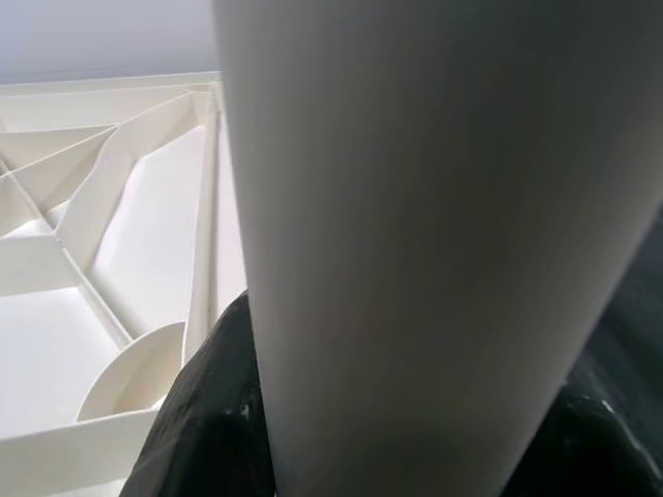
[request] What depth does the camera see pixel (440,100) at in cm?
[reply] Approximately 4 cm.
[request] Tell me the distance between pixel (512,133) and pixel (440,100). Measure in cm.
[reply] I'd say 1 cm.
[request] From where this photo was taken, how far away is pixel (507,467) in cm?
[reply] Looks like 6 cm.
